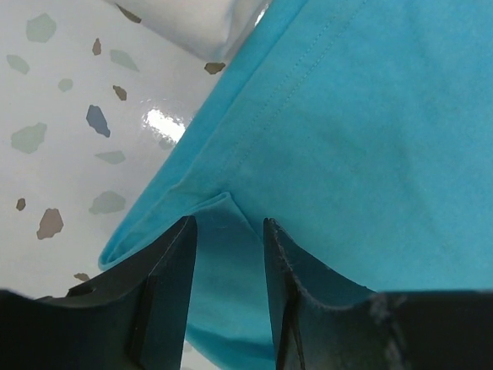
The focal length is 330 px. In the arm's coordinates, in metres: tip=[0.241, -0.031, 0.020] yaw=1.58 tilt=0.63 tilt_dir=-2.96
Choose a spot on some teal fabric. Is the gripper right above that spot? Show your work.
Teal fabric: pixel (354, 125)
Spot straight below the gripper: (230, 220)
Offset right in the picture: about 0.053 m
Offset up in the picture: about 0.045 m
Picture right, in the arm's axes = (cos(yaw), sin(yaw)) = (cos(1.58), sin(1.58)) = (-0.009, 1.000)
Picture up, in the arm's axes = (-sin(yaw), cos(yaw)) = (-1.000, -0.009)
Move = offset right * picture right + offset up * picture up = 0.053 * (-0.009, 1.000) + 0.045 * (-1.000, -0.009) = (-0.045, 0.053) m
New position = tip + move = (0.241, -0.031) + (-0.045, 0.053) = (0.196, 0.022) m
Length of the move = sqrt((-0.045)^2 + 0.053^2) = 0.070 m
Lined up (within 0.02 m)? 0.070 >= 0.02, so no
